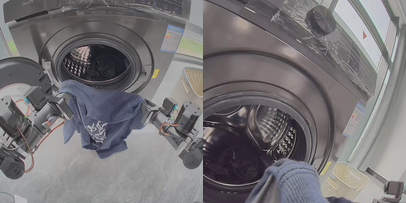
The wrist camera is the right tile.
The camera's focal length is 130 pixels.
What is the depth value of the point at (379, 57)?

205.4cm

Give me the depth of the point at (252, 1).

14.8cm

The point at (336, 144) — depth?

36.6cm

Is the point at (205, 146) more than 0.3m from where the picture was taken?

Yes

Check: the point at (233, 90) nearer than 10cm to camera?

No

